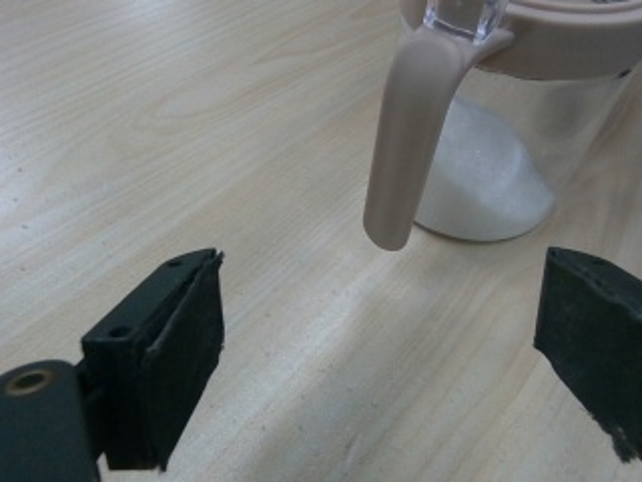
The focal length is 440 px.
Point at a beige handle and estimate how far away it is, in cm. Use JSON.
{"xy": [434, 59], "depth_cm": 10.5}
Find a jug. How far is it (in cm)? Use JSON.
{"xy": [466, 133], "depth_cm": 14.6}
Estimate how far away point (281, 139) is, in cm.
21.7
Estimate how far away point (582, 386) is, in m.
0.083
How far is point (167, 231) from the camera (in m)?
0.179
